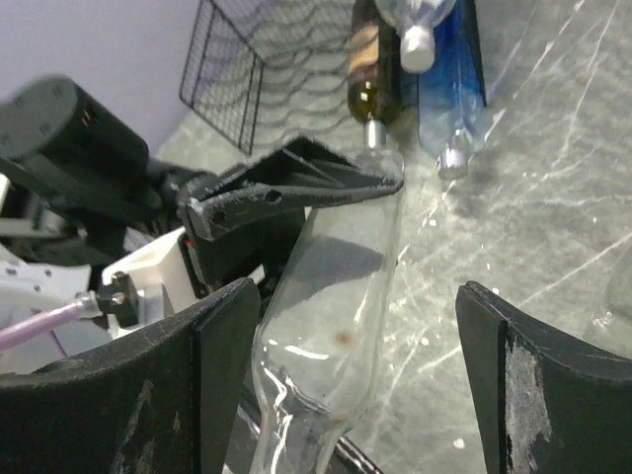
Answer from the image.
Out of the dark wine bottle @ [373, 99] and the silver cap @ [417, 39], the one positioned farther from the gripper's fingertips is the dark wine bottle.
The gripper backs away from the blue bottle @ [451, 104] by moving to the left.
